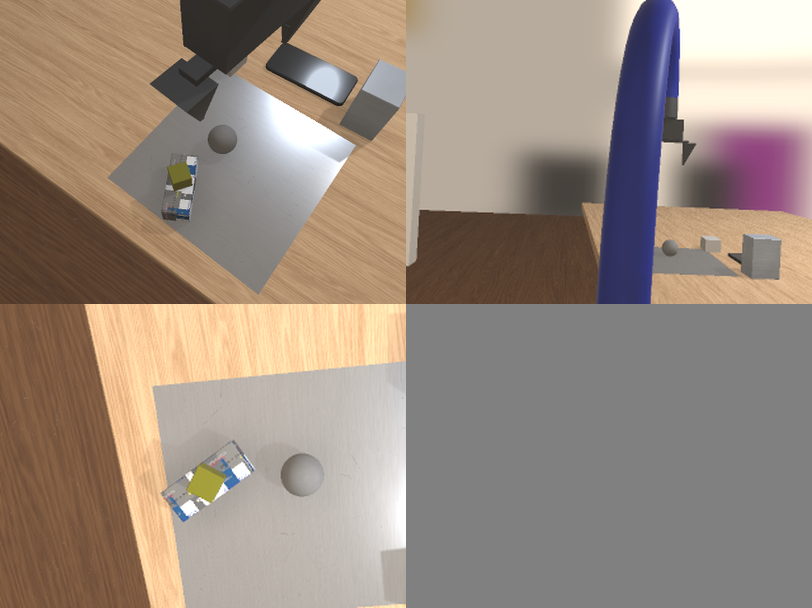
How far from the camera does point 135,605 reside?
1080 millimetres

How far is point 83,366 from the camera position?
1048 mm

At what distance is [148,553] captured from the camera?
411mm

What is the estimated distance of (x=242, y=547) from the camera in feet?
1.283

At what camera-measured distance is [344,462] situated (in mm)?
365

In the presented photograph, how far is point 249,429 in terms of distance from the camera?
1.248 ft

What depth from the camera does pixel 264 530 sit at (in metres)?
0.385
